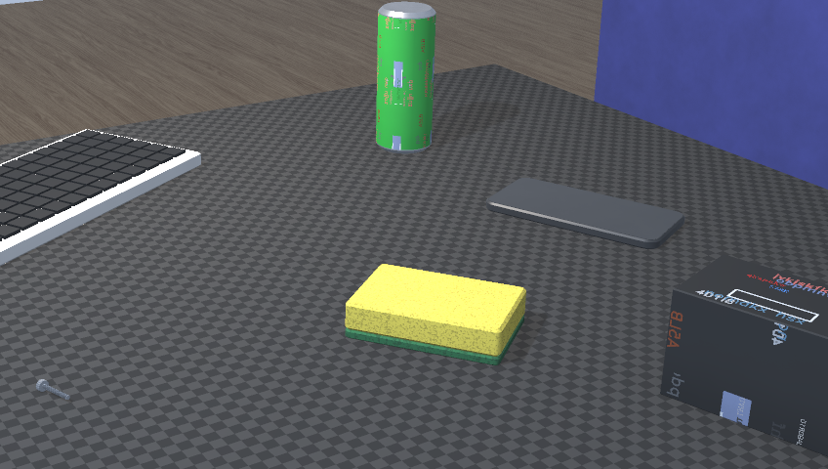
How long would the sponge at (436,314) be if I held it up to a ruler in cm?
Roughly 11.5 centimetres.
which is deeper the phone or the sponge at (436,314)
The phone.
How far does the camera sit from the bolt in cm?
Roughly 73.7 centimetres.
